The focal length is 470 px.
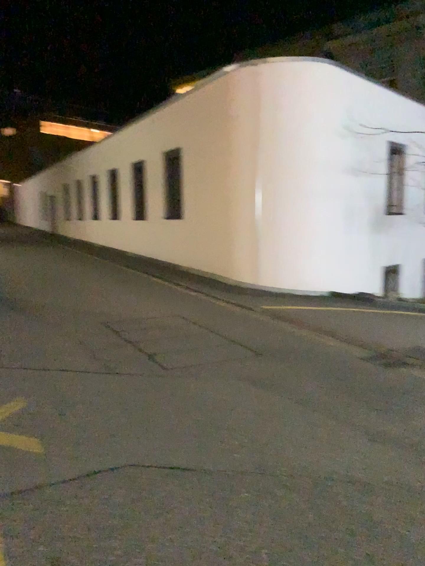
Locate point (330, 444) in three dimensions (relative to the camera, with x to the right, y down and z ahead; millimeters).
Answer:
(805, 1143, 3215)

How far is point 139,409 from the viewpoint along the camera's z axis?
145 inches

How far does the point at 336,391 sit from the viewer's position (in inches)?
164

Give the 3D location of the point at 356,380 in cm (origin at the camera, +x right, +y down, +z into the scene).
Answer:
(136, 98, 444)

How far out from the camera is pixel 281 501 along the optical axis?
2.57 meters

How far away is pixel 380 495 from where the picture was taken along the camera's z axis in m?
2.66

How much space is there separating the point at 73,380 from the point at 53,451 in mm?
1239

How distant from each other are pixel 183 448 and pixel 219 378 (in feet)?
4.48

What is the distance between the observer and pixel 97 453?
3016 mm

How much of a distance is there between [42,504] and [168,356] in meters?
2.57

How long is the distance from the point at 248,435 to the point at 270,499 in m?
0.74

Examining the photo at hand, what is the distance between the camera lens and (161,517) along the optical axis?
2.41 meters

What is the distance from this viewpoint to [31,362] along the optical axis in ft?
15.2

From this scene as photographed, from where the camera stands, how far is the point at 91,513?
2432 millimetres

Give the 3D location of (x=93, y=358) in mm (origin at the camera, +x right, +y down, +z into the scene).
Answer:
(-1213, 833, 4824)

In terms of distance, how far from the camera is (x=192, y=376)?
14.6ft

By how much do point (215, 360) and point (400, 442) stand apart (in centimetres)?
211
